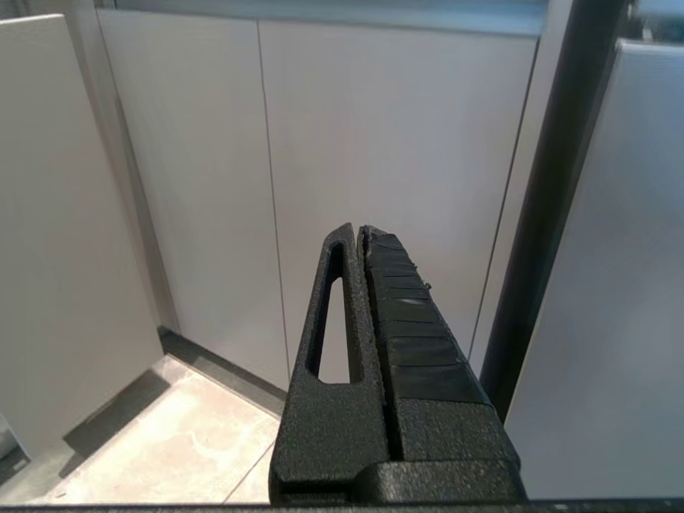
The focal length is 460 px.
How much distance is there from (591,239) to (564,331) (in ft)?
0.319

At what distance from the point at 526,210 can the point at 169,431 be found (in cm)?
81.2

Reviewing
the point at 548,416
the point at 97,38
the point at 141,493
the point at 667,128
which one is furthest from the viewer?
the point at 141,493

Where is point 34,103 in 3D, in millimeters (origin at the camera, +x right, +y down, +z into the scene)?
(-415, -206, 591)

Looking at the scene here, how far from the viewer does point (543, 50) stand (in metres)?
0.400

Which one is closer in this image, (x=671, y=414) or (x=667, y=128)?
(x=667, y=128)

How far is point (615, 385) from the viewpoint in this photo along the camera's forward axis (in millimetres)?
412

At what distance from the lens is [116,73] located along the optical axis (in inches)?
26.87

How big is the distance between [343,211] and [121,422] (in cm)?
70.8

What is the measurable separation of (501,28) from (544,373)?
32.4 cm

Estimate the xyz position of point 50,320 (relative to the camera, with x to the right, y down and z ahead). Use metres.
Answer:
(-0.465, 0.102, 0.699)

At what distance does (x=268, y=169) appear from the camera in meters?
0.625

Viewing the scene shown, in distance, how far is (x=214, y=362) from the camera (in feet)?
3.391

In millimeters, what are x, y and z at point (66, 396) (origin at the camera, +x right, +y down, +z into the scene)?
(-480, 244, 765)

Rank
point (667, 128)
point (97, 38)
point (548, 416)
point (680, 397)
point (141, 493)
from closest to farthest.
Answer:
1. point (667, 128)
2. point (680, 397)
3. point (548, 416)
4. point (97, 38)
5. point (141, 493)

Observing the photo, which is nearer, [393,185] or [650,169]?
[650,169]

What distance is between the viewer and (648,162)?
31.8 cm

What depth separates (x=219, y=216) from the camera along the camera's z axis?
72.6 cm

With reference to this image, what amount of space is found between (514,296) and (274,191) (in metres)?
0.342

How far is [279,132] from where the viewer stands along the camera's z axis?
0.582 meters

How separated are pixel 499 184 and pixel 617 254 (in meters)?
0.146

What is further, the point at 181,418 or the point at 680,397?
the point at 181,418

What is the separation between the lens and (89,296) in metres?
0.746
